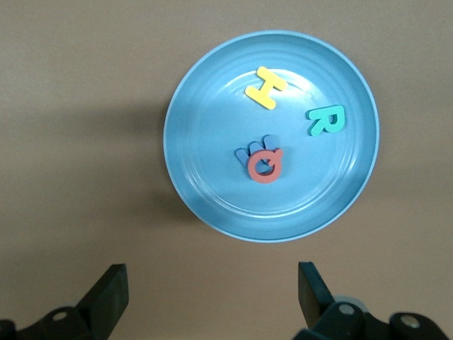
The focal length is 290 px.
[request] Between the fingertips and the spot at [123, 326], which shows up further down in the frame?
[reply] the spot at [123, 326]
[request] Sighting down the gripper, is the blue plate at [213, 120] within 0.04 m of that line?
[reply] no
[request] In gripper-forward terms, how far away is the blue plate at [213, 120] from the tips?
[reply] ~0.126 m
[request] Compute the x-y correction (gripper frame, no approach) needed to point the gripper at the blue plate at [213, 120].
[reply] 0.006 m left, then 0.085 m up
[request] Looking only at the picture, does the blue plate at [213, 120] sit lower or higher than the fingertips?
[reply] higher
